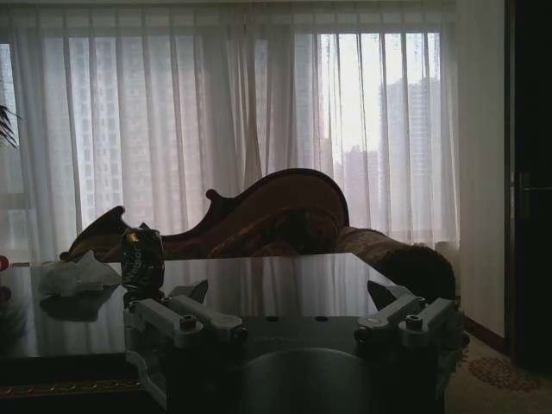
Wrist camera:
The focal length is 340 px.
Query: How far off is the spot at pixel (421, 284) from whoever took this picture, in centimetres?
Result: 117.5cm
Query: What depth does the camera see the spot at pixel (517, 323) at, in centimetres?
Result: 169.6cm
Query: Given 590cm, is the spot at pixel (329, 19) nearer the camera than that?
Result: Yes
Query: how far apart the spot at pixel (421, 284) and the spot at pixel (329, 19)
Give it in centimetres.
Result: 220.4cm
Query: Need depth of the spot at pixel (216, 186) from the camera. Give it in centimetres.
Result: 255.5cm
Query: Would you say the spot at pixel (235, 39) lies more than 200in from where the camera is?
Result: No
